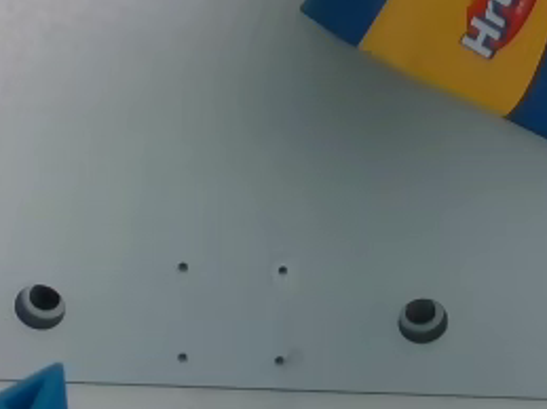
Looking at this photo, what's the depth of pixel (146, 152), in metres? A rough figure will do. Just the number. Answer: 0.45
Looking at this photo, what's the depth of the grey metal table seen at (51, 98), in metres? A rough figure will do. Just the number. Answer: 0.45
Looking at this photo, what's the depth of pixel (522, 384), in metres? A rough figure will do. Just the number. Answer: 0.48
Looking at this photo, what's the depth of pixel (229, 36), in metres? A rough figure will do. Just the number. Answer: 0.44
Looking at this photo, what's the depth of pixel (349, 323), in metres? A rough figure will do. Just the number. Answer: 0.47
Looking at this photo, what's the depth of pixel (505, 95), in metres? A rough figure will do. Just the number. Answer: 0.41
